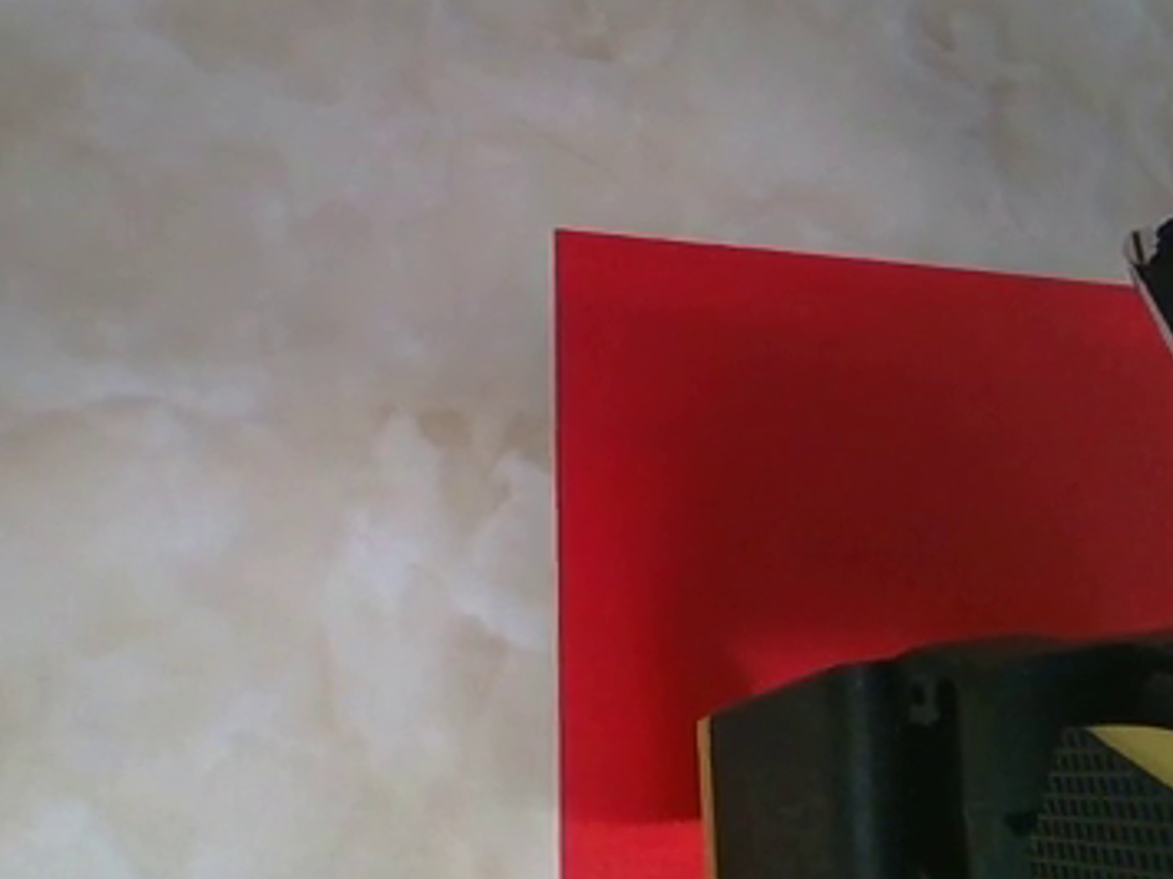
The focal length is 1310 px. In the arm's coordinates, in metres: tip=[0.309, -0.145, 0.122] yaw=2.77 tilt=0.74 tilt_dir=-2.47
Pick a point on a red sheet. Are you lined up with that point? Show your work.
Red sheet: at (834, 460)
Where the gripper would land if it went straight down: (94, 653)
Gap right in the image ≈ 0.139 m
Gap up in the image ≈ 0.032 m
Image right, in the arm's axes = (cos(yaw), sin(yaw)) = (cos(2.77), sin(2.77)) = (-0.932, 0.363)
Image up, in the arm's axes = (-sin(yaw), cos(yaw)) = (-0.363, -0.932)
Move = gap right × image right + gap up × image up = 0.139 × (-0.932, 0.363) + 0.032 × (-0.363, -0.932) = (-0.141, 0.021) m
New position = tip + move = (0.309, -0.145) + (-0.141, 0.021) = (0.168, -0.124) m
Distance to move = √((-0.141)² + 0.021²) = 0.143 m
Lined up (within 0.02 m)? 0.143 ≥ 0.02, so no
